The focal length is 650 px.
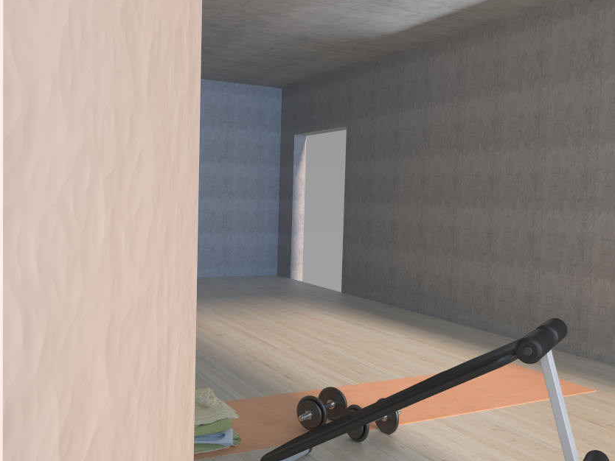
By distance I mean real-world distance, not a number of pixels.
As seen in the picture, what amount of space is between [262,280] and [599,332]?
5143 mm

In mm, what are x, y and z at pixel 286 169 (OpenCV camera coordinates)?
(-305, -895, 9539)

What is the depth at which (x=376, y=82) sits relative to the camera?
7463mm

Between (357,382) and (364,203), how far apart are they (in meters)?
3.80

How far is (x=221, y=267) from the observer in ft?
30.8

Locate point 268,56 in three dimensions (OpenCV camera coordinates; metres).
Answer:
(-0.45, -1.99, 7.51)

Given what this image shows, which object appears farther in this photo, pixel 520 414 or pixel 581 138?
pixel 581 138

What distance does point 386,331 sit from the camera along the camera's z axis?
574cm

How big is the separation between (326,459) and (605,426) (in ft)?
5.17

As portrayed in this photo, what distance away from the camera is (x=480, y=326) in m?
5.94

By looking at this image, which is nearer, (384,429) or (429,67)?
(384,429)

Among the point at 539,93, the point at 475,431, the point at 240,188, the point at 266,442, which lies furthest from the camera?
the point at 240,188

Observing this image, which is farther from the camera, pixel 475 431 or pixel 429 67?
pixel 429 67

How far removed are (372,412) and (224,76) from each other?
286 inches

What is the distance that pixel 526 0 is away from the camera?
202 inches

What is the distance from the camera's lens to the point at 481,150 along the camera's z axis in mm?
5932

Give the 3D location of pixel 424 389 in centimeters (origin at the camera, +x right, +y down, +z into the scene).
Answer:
(39, 54, 219)

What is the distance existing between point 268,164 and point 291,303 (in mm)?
3091

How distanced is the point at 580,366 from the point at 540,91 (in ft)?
7.29

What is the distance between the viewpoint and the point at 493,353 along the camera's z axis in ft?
7.11

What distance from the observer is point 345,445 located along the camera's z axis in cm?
305

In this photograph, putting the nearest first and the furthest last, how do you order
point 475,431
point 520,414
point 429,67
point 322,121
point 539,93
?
point 475,431 → point 520,414 → point 539,93 → point 429,67 → point 322,121

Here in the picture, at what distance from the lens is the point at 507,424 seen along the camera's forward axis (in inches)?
133
